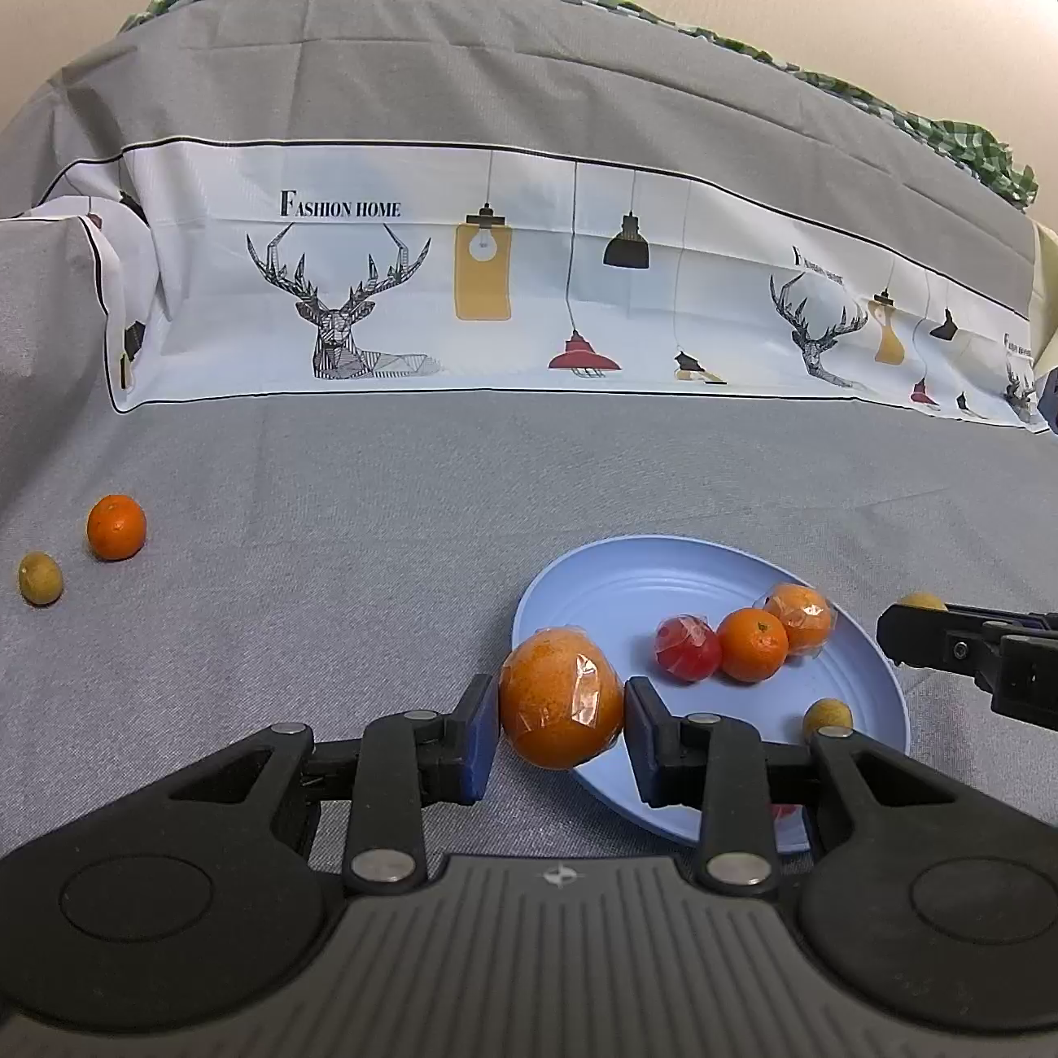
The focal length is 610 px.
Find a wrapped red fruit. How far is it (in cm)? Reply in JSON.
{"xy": [689, 648], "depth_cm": 28.1}
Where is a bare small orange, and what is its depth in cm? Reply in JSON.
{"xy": [752, 645], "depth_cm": 28.2}
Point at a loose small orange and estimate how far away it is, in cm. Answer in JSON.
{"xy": [117, 527], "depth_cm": 26.6}
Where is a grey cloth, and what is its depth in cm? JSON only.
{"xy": [339, 489], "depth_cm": 37.2}
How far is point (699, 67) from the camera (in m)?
0.57
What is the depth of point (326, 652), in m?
0.26
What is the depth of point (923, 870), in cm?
5.3
